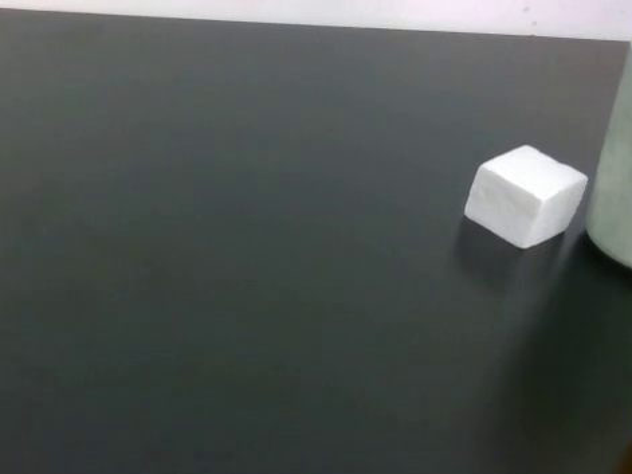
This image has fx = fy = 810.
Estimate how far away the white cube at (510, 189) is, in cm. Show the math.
Real size ≈ 4.7 cm
Endpoints: (476, 173), (570, 219)
Apparent size = √((570 − 476)² + (219 − 173)²) = 105 px
Depth = focal length × real size ÷ apparent size = 810 × 4.7 ÷ 105 = 36.3 cm
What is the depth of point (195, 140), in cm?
43.0
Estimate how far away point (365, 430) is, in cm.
27.2
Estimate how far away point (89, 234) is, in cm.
35.1
